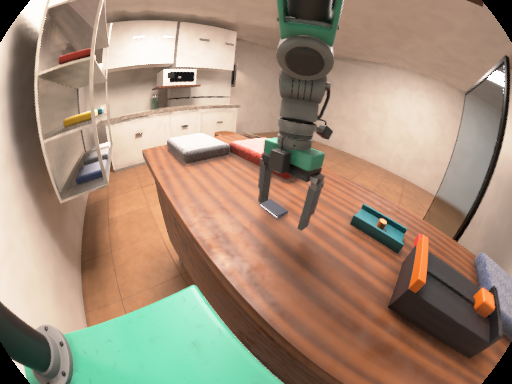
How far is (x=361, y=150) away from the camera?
13.656 ft

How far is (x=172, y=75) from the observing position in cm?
233.9

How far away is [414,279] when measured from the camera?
182 millimetres

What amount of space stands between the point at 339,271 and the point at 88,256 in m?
1.824

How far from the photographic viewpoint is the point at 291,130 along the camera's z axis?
0.900 feet

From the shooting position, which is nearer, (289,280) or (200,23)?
(289,280)

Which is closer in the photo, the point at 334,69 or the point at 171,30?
the point at 171,30

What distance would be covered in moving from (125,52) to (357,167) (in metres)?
4.933

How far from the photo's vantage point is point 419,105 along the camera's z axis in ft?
8.373

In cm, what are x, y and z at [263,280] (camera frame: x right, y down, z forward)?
(1.3, 15.1, 28.0)

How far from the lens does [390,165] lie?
363.3 centimetres

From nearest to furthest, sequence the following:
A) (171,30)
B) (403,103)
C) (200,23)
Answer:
(171,30) < (200,23) < (403,103)

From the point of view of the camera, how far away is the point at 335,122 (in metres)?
4.492

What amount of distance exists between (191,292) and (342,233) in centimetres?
36.3

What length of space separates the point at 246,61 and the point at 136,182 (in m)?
3.934

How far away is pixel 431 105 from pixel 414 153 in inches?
51.00

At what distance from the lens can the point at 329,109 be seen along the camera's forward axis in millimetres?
4488

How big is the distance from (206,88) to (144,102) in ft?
4.464

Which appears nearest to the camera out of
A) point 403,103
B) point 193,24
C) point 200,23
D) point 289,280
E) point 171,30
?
point 289,280

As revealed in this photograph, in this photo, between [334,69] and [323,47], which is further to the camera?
[334,69]

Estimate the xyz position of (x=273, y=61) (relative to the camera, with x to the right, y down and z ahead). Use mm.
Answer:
(517, -3852, 4281)

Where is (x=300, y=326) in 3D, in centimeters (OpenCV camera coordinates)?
(6.6, 20.0, 20.7)

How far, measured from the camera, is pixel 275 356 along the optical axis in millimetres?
363
